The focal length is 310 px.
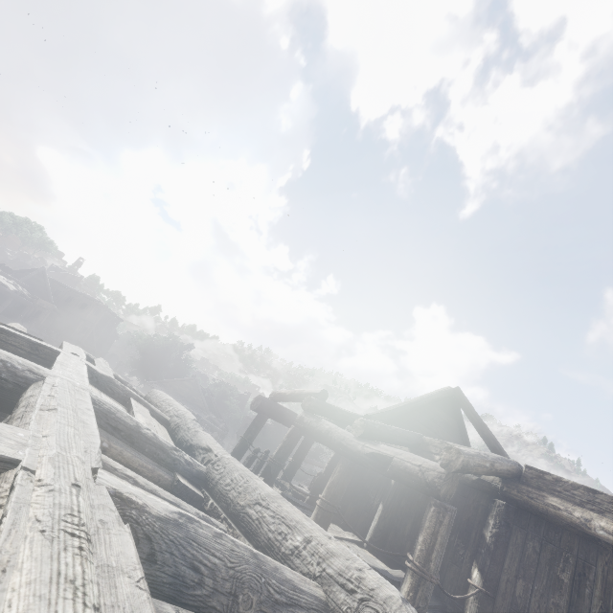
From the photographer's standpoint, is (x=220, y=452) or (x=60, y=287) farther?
(x=60, y=287)

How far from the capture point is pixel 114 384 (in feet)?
16.7

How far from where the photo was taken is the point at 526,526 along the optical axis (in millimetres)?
5832

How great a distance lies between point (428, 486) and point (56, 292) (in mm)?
57848

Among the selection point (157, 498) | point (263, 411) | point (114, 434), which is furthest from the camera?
point (263, 411)

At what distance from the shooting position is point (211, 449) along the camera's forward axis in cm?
425

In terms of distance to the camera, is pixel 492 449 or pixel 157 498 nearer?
pixel 157 498

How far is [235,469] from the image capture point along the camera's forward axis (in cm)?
366

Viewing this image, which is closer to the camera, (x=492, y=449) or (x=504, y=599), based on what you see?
(x=504, y=599)

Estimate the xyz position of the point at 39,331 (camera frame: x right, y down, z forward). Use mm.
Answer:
(-29863, 2842, 34312)

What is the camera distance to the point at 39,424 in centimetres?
168

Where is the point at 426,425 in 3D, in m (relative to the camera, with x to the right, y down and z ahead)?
(4.91, 4.87, 12.52)

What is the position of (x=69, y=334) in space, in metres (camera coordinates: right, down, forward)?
(-31.16, 3.71, 40.28)

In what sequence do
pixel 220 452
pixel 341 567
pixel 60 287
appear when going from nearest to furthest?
pixel 341 567
pixel 220 452
pixel 60 287

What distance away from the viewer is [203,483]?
12.3 feet

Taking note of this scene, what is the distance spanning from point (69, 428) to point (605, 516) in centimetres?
791

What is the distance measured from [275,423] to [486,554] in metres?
40.0

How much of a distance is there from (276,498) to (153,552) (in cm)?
197

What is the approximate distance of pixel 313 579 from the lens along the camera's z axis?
2.24 metres

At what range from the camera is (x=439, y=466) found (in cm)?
543

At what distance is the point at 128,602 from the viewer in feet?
2.61

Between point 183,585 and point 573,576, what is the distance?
6.98m

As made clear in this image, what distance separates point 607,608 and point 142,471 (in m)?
7.12
